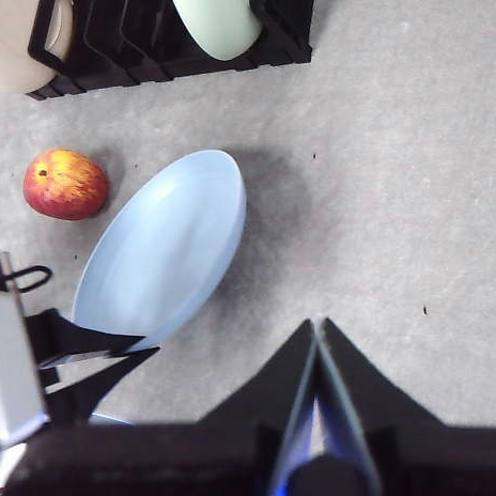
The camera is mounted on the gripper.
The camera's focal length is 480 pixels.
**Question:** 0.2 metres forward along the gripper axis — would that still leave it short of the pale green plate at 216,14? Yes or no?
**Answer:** Yes

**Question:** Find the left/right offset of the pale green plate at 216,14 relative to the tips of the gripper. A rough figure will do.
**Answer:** 0.07 metres to the left

